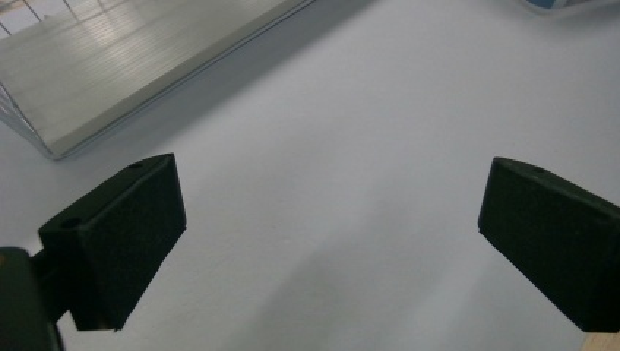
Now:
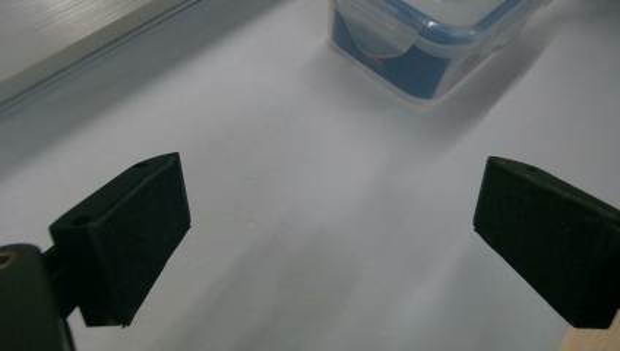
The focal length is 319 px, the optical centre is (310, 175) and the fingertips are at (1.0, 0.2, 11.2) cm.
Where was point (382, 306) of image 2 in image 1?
[403, 314]
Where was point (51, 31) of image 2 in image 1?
[119, 83]
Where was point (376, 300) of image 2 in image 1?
[397, 309]
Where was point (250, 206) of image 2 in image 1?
[283, 226]
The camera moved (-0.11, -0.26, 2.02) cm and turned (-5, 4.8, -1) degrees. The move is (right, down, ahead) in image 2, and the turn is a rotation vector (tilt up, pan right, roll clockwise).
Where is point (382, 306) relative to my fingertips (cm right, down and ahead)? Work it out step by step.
In image 1: (403, 314)
Lens distortion: small
Without the rotation = (403, 314) rotated by (5, -4.8, 1) degrees = (370, 281)
Disparity in y = 281 - 306 = -25 px
Pixels from centre = 281 - 175 = 106 px
Depth = (focal length · move down - pixels from centre · move ahead) / disparity = (319 · (-0.26) - 106 · 2.02) / (-25) = (-82.94 - 214.12) / (-25) = -297.06 / (-25) = 11.9 cm
Right of the camera = (x - centre x) · depth / focal length = (382 - 310) · 11.9 / 319 = 2.7 cm
Down from the camera = (y - centre y) · depth / focal length = (306 - 175) · 11.9 / 319 = 4.9 cm
Offset = (right, down, depth) - fingertips = (2.7, 4.9, 11.9) - (1.0, 0.2, 11.2) = (1.7, 4.7, 0.7) cm
Between the fingers? no
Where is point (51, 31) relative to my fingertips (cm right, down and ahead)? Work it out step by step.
In image 1: (119, 83)
Lens distortion: small
Without the rotation = (119, 83) rotated by (5, -4.8, 1) degrees = (76, 42)
Disparity in x = 76 - 51 = 25 px
Pixels from centre = 76 - 310 = -234 px
Depth = (focal length · move right - pixels from centre · move ahead) / disparity = (319 · (-0.11) - (-234) · 2.02) / 25 = (-35.09 - (-472.68)) / 25 = 437.59 / 25 = 17.5 cm
Right of the camera = (x - centre x) · depth / focal length = (51 - 310) · 17.5 / 319 = -14.2 cm
Down from the camera = (y - centre y) · depth / focal length = (31 - 175) · 17.5 / 319 = -7.9 cm
Offset = (right, down, depth) - fingertips = (-14.2, -7.9, 17.5) - (1.0, 0.2, 11.2) = (-15.2, -8.1, 6.3) cm
Between the fingers? no
